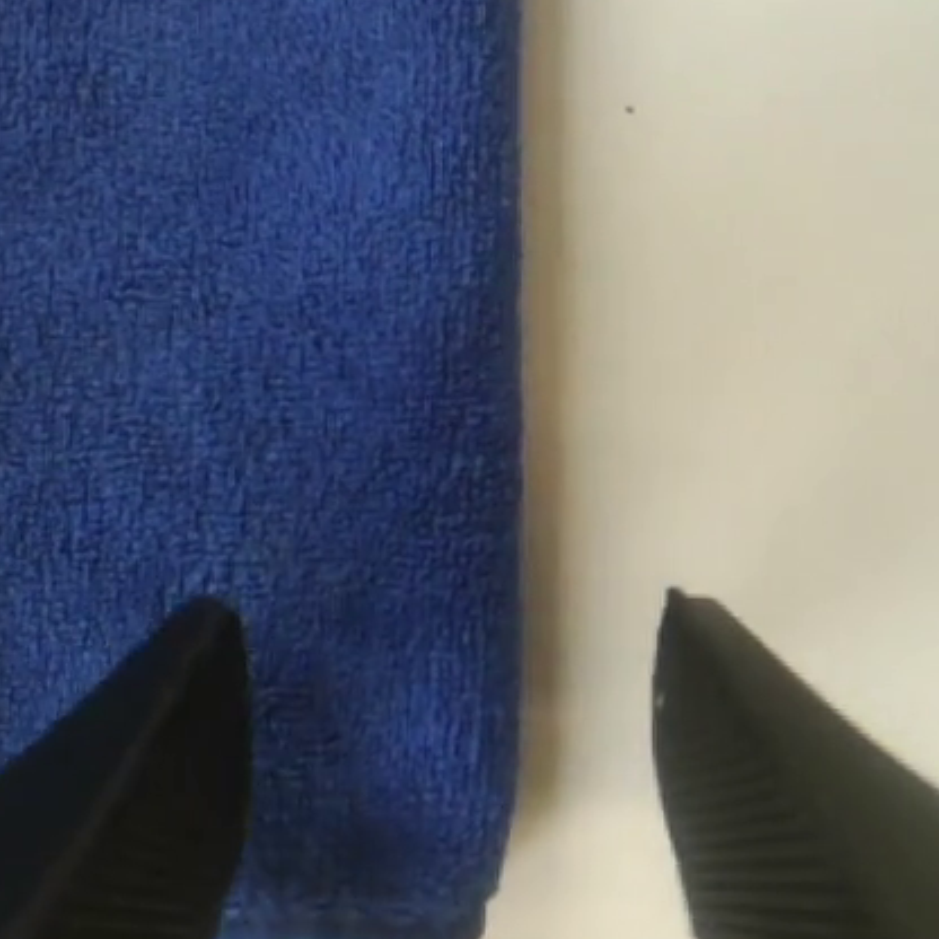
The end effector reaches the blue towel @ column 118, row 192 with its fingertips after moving 4 cm left, 5 cm up and 3 cm forward.
